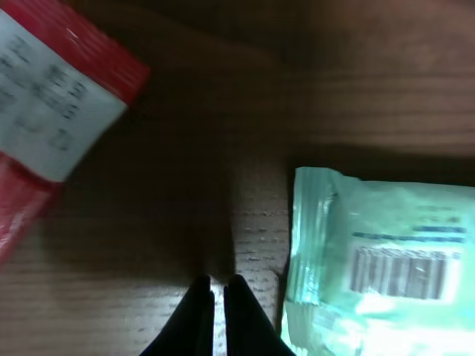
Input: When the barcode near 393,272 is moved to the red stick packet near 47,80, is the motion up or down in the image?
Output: Up.
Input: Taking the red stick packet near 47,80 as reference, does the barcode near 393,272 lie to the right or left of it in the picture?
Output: Right.
